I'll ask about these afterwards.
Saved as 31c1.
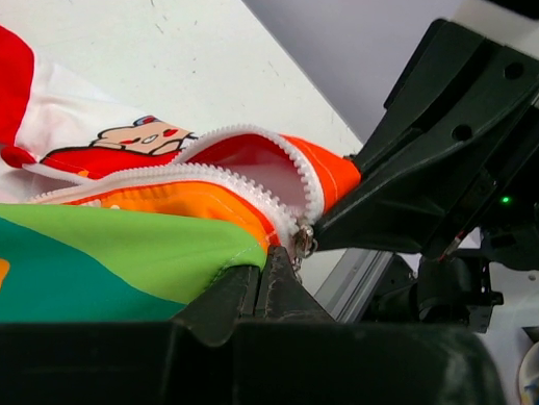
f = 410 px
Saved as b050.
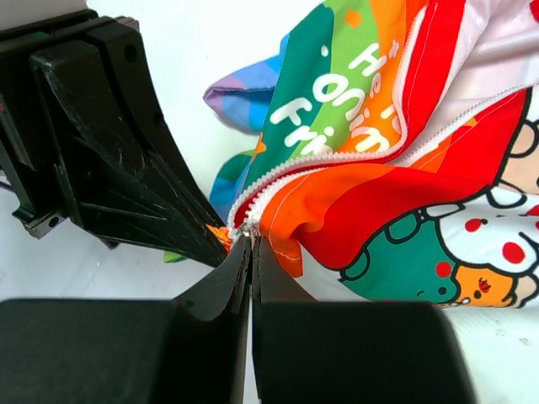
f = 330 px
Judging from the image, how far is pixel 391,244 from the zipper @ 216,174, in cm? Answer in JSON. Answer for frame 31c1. {"value_cm": 9.2}
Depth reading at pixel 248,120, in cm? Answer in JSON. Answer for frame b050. {"value_cm": 35.9}
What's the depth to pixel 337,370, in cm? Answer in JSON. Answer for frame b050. {"value_cm": 3.0}
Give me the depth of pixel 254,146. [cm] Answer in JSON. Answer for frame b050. {"value_cm": 37.6}
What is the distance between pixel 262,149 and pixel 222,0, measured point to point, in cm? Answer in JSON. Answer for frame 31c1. {"value_cm": 54.3}
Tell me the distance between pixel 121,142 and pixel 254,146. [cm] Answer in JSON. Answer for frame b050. {"value_cm": 23.8}
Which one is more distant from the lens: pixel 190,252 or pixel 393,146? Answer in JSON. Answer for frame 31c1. {"value": "pixel 393,146"}
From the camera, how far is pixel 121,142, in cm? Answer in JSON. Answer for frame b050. {"value_cm": 14.6}
